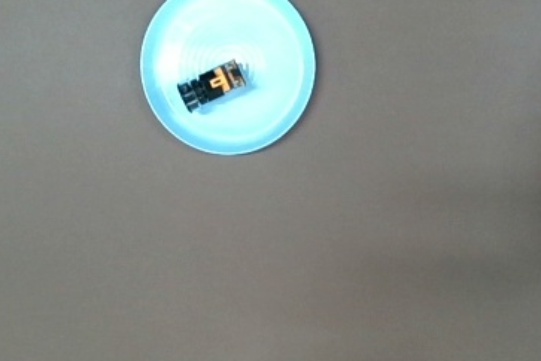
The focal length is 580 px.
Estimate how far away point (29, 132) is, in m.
0.643
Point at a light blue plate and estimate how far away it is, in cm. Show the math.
Pixel: (222, 18)
Endpoints: (140, 65), (315, 65)
Apparent size = 315 − 140 = 175 px
Physical size ≈ 18.5 cm
Distance from the camera = focal length × physical size ÷ apparent size = 580 × 18.5 ÷ 175 = 61.3 cm
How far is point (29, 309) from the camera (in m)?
0.673
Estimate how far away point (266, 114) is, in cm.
62.5
